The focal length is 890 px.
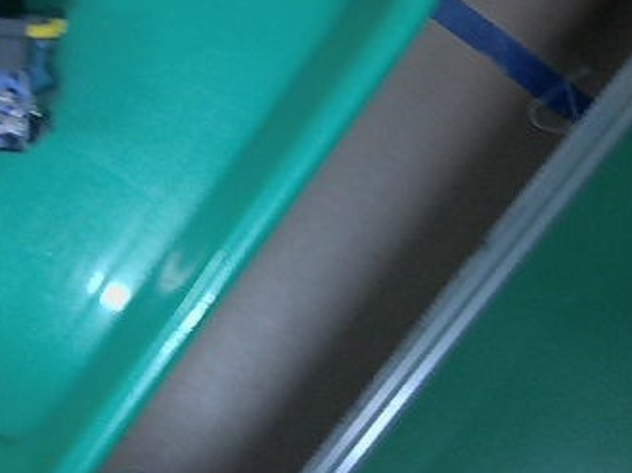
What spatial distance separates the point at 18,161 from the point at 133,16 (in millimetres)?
62

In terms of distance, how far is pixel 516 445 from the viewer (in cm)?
25.0

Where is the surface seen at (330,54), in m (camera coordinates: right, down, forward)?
(0.004, -0.056, 0.273)

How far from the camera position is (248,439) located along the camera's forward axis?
0.327 m

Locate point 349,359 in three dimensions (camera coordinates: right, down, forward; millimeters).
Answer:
(12, 43, 317)

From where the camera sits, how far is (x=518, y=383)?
0.244 meters

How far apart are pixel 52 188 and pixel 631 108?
0.602 ft

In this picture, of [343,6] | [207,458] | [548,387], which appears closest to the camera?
[548,387]

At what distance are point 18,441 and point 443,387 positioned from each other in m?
0.163

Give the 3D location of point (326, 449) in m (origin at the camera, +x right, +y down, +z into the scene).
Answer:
(0.003, 0.064, 0.274)

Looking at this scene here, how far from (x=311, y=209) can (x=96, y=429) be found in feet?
0.328

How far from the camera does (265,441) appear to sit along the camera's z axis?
0.327 metres

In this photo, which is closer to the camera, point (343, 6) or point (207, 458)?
point (343, 6)

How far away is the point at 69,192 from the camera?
297mm

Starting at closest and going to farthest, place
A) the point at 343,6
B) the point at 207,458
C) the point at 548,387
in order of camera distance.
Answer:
the point at 548,387, the point at 343,6, the point at 207,458

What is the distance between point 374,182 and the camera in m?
0.298

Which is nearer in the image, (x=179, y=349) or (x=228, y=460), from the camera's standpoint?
(x=179, y=349)

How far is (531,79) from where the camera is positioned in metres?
0.286

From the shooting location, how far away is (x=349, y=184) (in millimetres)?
298

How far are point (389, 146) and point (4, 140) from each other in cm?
12.0

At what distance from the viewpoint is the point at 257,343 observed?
1.035 feet

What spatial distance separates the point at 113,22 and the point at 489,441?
0.170m
